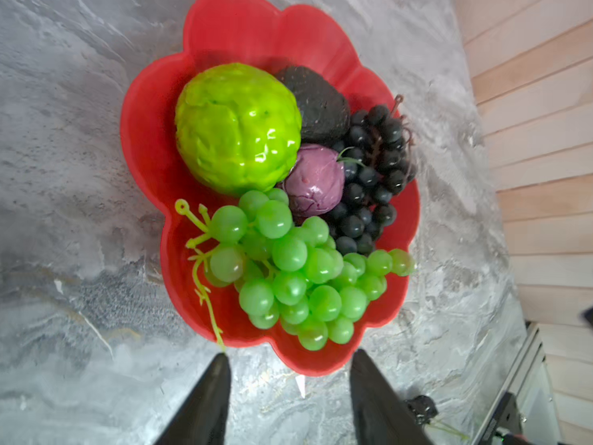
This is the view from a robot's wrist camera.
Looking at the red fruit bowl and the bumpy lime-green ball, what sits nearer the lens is the bumpy lime-green ball.
